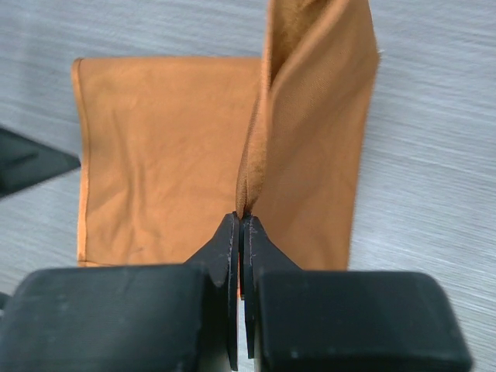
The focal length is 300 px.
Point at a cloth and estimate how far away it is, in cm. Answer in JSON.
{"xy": [194, 139], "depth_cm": 31.2}
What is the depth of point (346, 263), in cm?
28.9
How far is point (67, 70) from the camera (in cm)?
33.2
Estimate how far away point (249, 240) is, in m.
0.105
